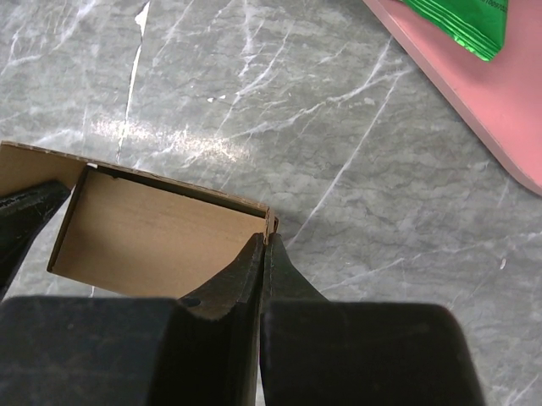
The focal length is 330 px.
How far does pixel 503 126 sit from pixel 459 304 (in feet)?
0.481

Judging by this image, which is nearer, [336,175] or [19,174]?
[19,174]

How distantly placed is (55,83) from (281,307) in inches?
13.18

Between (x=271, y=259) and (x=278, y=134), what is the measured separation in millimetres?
184

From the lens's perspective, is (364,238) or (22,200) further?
(364,238)

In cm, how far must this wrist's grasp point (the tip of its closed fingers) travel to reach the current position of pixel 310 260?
14.0

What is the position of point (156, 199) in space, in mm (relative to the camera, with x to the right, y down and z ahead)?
(-66, -1, 181)

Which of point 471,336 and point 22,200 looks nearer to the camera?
point 22,200

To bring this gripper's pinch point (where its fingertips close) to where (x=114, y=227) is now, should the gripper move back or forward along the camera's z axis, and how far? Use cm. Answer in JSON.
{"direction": "forward", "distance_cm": 3.0}

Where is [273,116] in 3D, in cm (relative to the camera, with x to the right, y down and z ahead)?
(-0.4, -7.1, 27.8)

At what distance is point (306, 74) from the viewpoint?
275mm

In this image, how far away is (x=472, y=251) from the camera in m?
0.276

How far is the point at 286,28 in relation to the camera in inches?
10.81

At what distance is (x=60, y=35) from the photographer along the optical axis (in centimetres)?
28.2

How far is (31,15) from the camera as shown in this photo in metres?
0.283

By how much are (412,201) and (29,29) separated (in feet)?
1.174

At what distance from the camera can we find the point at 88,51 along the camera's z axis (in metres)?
0.282

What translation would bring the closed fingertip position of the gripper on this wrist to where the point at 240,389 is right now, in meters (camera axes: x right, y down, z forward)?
(-0.003, 0.023, -0.077)

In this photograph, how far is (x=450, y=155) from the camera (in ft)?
0.896

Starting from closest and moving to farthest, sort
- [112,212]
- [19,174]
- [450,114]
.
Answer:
[19,174] → [112,212] → [450,114]

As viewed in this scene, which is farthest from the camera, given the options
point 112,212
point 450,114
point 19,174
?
point 450,114

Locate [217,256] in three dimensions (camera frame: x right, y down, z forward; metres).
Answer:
(-0.032, 0.030, 0.177)

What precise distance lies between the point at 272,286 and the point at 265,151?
202mm

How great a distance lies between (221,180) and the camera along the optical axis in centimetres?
28.2

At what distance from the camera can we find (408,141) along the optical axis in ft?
0.899

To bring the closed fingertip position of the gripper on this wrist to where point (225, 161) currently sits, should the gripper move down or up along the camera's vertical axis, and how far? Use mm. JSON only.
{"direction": "up", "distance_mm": 51}

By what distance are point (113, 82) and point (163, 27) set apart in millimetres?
63
